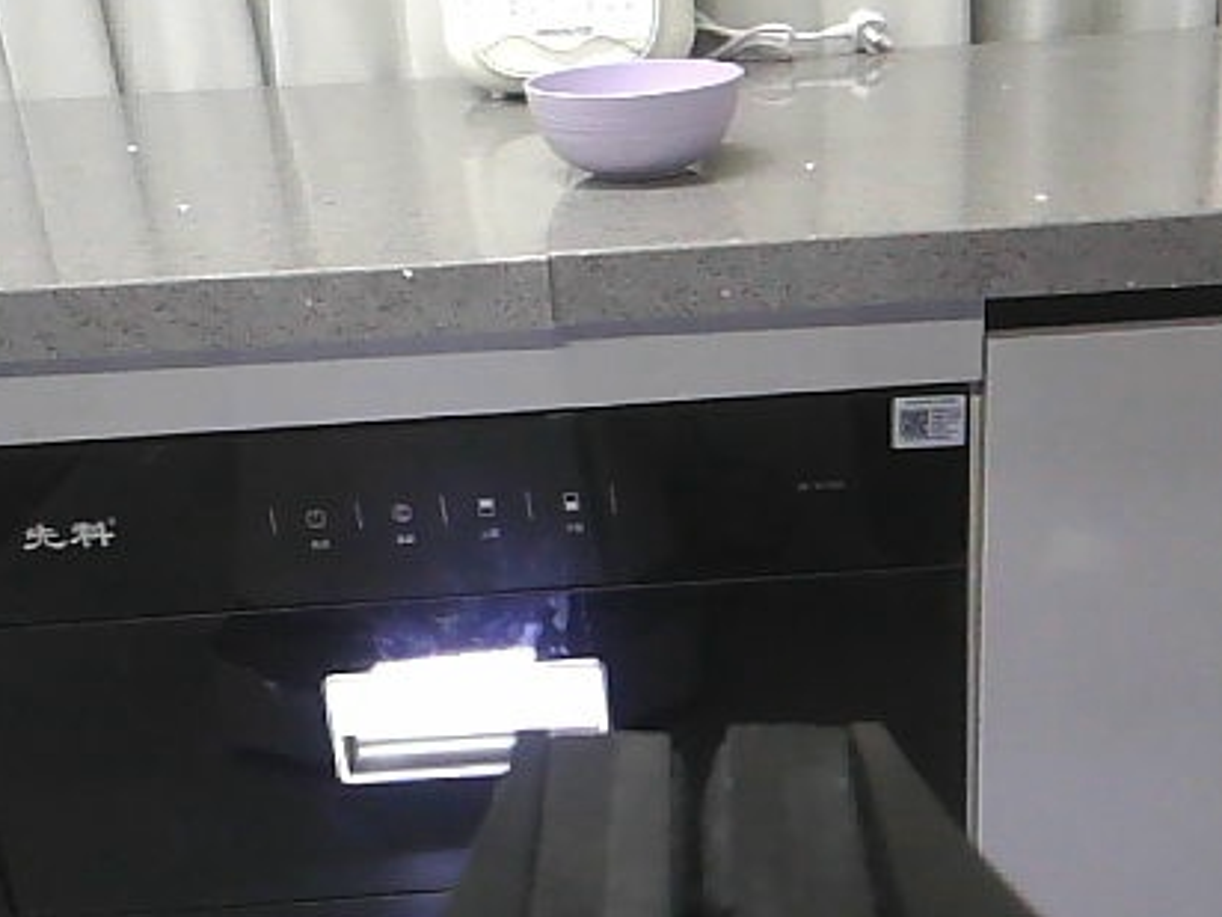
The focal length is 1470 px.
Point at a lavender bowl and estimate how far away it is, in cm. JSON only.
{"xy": [648, 120], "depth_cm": 85.2}
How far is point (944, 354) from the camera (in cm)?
78.9
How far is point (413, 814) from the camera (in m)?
0.897
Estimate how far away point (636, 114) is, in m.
0.848
